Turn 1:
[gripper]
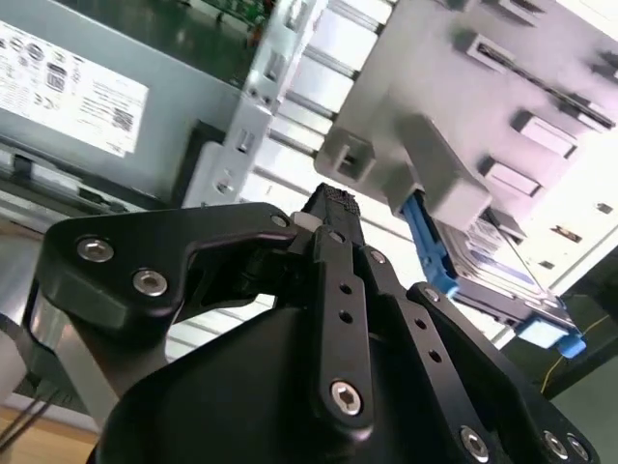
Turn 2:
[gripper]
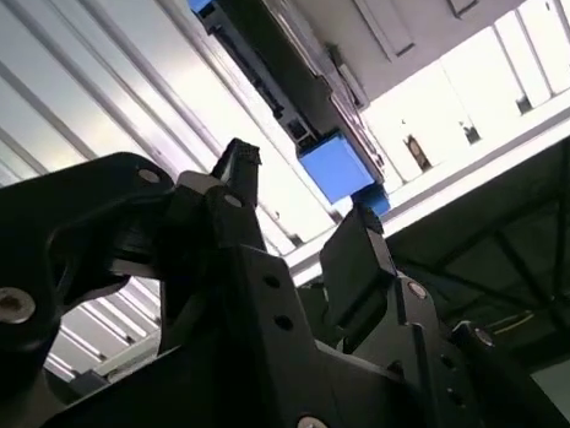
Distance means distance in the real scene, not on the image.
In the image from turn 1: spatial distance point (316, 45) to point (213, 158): 17.5 cm
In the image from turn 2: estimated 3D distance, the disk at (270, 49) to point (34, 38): 22.0 cm
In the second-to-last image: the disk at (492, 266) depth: 27.1 cm
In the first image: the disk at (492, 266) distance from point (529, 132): 13.6 cm
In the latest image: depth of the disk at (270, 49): 17.3 cm
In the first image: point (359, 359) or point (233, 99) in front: Point (359, 359)
